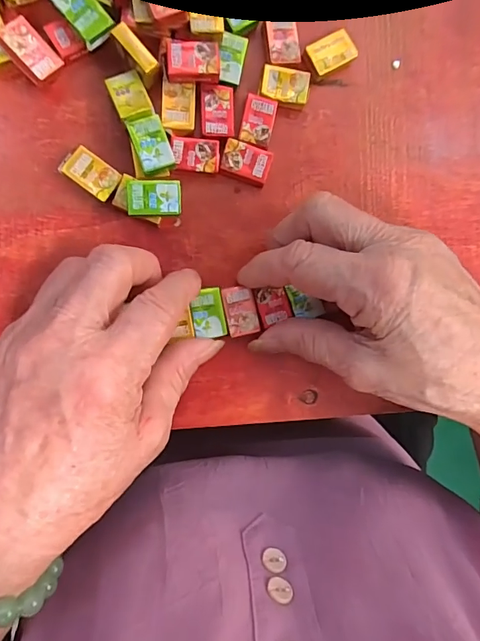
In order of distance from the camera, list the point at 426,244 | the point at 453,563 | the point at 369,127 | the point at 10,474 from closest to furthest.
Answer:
the point at 10,474, the point at 426,244, the point at 453,563, the point at 369,127

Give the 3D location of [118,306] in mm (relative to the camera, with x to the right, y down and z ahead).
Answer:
(-50, -6, 177)

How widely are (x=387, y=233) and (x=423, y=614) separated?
0.162m

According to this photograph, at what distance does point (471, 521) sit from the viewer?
0.758 ft

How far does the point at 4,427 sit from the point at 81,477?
3.4cm

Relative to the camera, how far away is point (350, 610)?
192 millimetres

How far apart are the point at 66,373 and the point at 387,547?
17.1 cm

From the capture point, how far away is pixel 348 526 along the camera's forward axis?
0.735ft

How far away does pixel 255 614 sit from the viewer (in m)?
0.191

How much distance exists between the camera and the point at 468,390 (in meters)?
0.177

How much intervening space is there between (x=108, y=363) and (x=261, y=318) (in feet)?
0.298

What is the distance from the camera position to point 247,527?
232 mm

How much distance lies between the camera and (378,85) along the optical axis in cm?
24.0

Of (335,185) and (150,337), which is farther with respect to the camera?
(335,185)

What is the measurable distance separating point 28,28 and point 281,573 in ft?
0.944

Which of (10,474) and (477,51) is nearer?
(10,474)

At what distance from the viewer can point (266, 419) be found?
0.764ft

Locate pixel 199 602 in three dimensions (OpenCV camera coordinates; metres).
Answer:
(-0.018, 0.123, 0.189)

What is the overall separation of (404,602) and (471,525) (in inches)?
2.62

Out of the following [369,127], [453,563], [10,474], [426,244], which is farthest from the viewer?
[369,127]

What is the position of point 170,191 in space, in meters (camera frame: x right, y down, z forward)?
(-0.033, -0.062, 0.208)

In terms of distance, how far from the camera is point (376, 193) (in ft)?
0.788
